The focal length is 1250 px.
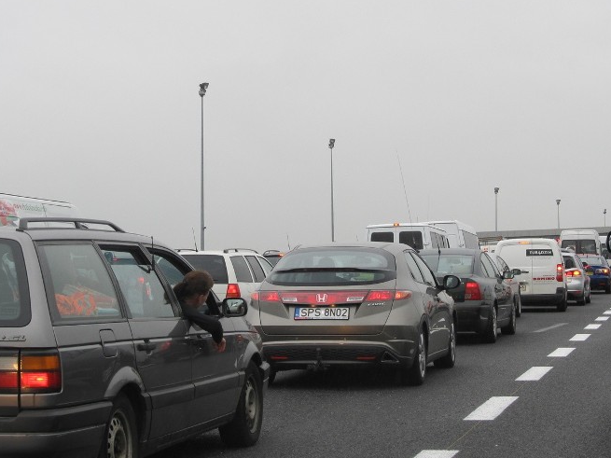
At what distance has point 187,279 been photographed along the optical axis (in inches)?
311

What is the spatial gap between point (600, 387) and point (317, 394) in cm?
276

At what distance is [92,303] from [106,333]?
18 cm

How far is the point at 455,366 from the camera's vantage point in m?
15.2

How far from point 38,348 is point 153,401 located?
117cm

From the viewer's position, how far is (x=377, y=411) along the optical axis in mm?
10628

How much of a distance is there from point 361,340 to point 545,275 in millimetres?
19260

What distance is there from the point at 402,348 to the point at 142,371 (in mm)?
5823

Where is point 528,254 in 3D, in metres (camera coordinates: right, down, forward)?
(5.47, 0.62, 30.85)

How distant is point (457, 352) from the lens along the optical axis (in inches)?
693

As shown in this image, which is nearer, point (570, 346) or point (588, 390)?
point (588, 390)

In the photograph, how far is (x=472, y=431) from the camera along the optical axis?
9269mm

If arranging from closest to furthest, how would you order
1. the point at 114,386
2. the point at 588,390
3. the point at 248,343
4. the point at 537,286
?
the point at 114,386, the point at 248,343, the point at 588,390, the point at 537,286

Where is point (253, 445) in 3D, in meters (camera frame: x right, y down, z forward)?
(-0.36, 1.50, 8.70)

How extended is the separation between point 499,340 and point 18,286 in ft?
49.2

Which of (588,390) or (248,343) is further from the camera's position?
(588,390)

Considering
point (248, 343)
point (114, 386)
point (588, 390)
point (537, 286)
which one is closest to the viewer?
point (114, 386)

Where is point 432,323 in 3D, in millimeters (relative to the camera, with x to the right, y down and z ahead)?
(1345, 999, 13326)

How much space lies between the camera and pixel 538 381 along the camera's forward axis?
42.9ft

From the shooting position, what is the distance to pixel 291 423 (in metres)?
9.98

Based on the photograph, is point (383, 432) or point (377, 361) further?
point (377, 361)

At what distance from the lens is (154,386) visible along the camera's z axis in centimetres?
693

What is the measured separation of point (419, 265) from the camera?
13949 millimetres
